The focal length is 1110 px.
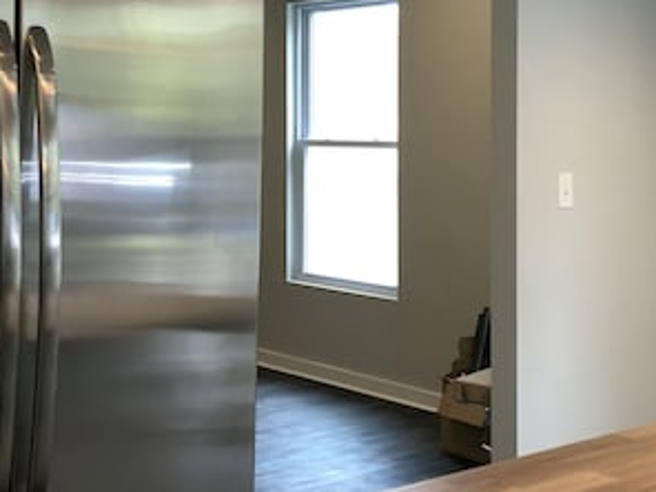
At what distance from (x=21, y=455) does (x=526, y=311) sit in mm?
2361

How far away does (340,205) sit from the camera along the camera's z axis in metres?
6.15

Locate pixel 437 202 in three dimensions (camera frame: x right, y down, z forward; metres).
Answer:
(0.54, -0.22, 5.46)

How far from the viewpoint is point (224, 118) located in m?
2.15

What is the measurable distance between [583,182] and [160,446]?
2.48 m

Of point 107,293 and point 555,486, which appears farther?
point 107,293

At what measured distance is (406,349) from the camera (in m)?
5.70

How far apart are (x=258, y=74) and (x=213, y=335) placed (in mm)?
522

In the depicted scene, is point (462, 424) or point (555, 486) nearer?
point (555, 486)

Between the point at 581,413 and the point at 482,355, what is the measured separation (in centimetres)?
93

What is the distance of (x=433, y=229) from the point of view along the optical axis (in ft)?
18.0

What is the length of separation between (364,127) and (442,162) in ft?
2.19

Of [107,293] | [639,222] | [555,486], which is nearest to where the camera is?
[555,486]

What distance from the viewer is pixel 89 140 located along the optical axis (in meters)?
1.95

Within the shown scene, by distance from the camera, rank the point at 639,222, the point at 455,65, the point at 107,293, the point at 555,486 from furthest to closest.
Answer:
1. the point at 455,65
2. the point at 639,222
3. the point at 107,293
4. the point at 555,486

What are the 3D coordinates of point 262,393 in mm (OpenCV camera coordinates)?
(-344, 772, 5879)

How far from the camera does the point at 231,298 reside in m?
2.19

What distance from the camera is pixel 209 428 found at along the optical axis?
7.12 feet

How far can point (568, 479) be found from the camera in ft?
5.42

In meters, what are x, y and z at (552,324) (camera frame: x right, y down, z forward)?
(0.81, 0.28, 4.01)

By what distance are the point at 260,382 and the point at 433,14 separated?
2212mm

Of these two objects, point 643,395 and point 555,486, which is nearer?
point 555,486

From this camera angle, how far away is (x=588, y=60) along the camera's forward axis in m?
4.12
